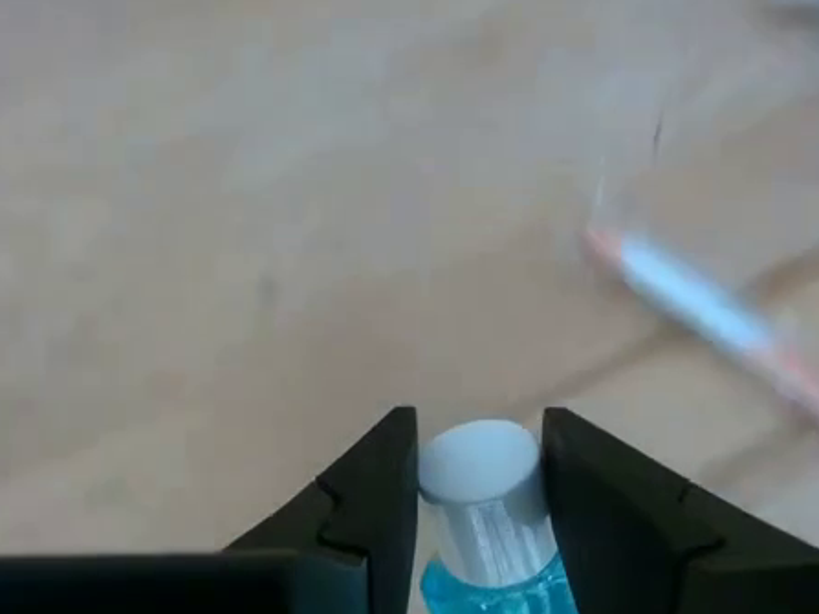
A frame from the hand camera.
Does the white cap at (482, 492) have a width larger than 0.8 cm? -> Yep.
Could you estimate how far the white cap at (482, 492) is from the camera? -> ~9.6 cm.
